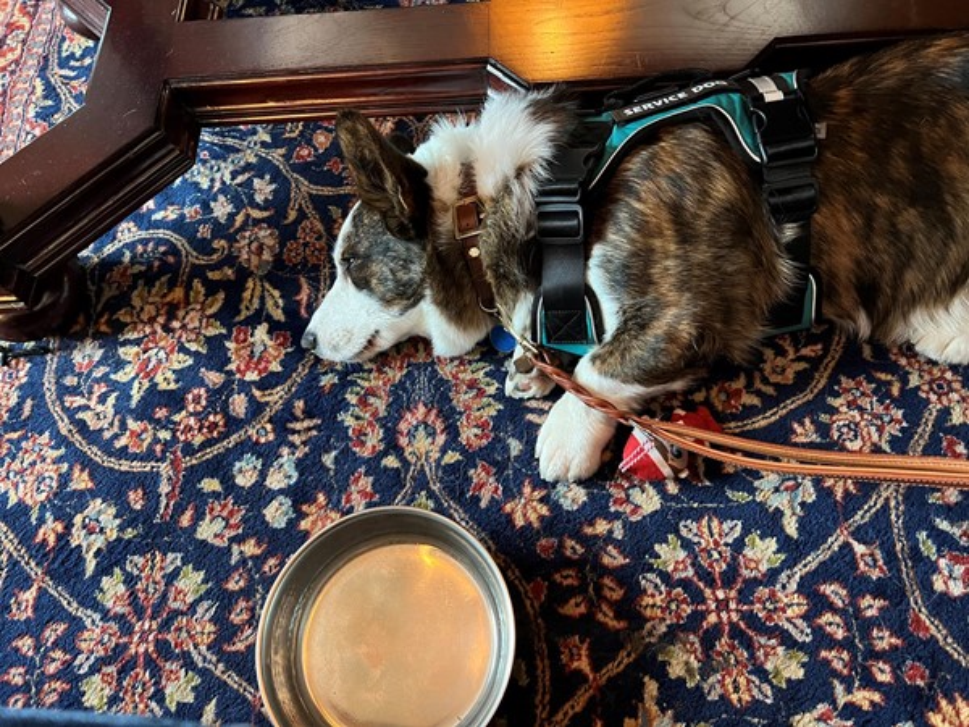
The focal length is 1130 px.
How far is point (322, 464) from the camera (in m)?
1.016
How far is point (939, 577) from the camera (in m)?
0.911
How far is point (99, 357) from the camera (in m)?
1.092
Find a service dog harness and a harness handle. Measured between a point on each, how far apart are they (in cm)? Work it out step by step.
Service dog harness: at (627, 126), depth ≈ 87.5 cm
Harness handle: at (654, 86), depth ≈ 95.3 cm
Difference in the image plane ≈ 6.0 cm
Depth difference = 95.3 - 87.5 = 7.8 cm
Distance = √(difference in the image plane² + depth difference²) = √(6.0² + 7.8²) = 9.8 cm
